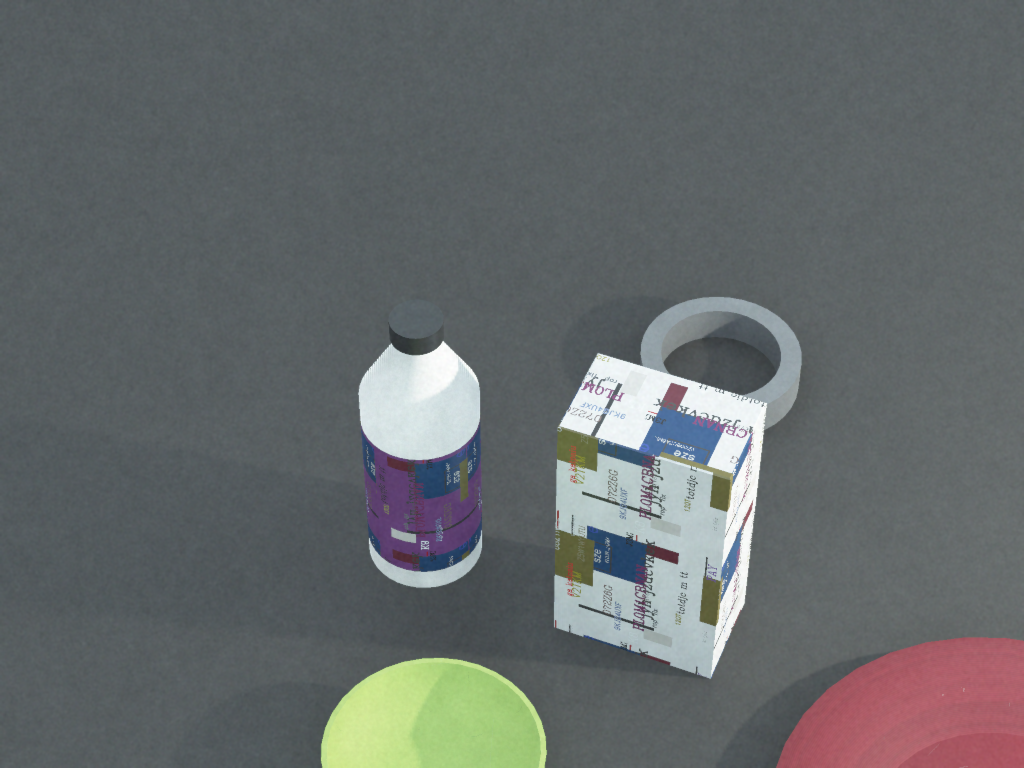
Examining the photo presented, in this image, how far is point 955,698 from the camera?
1348 millimetres

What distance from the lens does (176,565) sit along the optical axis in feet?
4.685

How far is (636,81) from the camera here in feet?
5.695

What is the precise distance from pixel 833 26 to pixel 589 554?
60.5cm

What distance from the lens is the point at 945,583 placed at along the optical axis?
4.652 feet

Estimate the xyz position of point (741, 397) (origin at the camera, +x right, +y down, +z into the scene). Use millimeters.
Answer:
(123, 7, 1283)

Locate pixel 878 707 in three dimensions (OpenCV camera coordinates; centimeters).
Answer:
(20.5, 18.1, 134.1)

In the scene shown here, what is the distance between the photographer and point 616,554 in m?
1.324

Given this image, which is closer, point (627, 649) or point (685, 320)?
point (627, 649)

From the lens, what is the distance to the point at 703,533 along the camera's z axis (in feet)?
4.206

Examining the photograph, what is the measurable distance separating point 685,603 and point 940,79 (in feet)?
1.882

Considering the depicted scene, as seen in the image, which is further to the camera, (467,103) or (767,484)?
(467,103)

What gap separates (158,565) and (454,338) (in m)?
0.257

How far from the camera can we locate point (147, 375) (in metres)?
1.535

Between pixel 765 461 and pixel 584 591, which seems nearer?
pixel 584 591

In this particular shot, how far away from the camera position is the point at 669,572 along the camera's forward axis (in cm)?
131.7

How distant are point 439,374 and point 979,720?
1.183 feet
